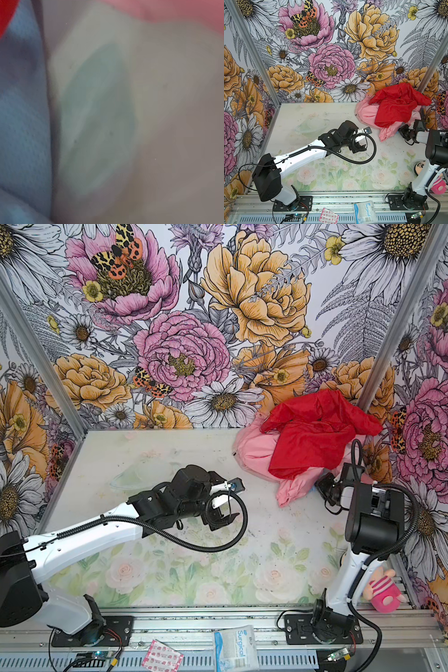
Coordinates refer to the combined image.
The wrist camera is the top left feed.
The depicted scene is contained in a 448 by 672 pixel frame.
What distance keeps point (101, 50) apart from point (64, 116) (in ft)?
0.083

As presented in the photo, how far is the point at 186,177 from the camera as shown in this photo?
8.4 cm

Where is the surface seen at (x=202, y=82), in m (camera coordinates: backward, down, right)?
(-0.082, -0.007, 0.021)

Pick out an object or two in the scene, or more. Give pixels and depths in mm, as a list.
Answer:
- cloth (0,127): 95 mm

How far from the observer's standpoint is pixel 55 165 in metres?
0.107

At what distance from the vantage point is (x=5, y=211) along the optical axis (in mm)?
89

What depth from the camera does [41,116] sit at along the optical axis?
0.101 meters

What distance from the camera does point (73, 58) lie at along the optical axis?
102mm

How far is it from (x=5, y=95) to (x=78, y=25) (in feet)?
0.108

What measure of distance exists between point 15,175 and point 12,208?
0.011 meters

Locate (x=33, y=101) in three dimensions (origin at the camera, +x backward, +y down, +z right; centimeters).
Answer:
(-10.0, -0.3, -2.8)

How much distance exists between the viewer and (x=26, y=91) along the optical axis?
0.100 meters

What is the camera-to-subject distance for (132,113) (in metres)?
0.092

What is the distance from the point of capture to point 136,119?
0.300ft

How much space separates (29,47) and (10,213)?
5.4 cm
